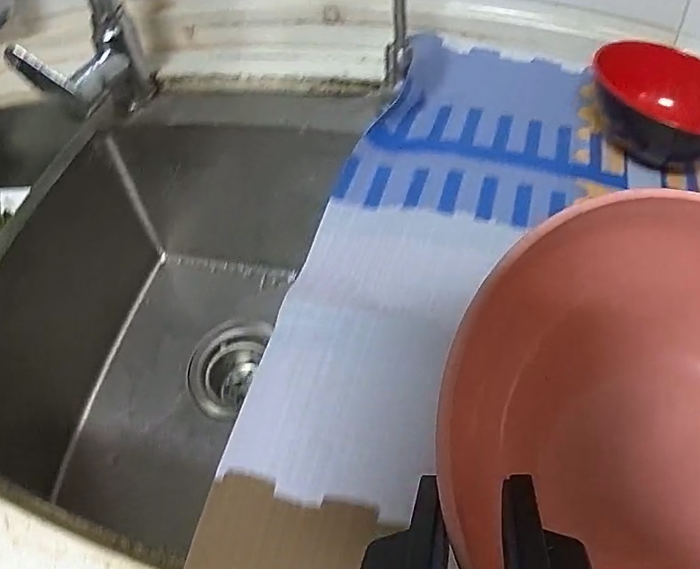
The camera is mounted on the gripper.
For this image, determine the depth of pixel column 59, row 541. Give it in m.
About 0.235 metres

Could you tell me how far apart pixel column 628, row 388 and pixel column 19, row 459 really are in m?
About 0.504 metres

How much deeper does pixel column 190, row 373 sit in the image than pixel column 628, row 388 in m?
About 0.391 metres

Range to pixel column 658, row 518 in m?
About 0.128 metres

What's the distance to pixel column 125, row 445 from the camera position in m?
About 0.493 metres

Give me the depth of pixel column 19, row 459. Give it in m.
About 0.425 metres

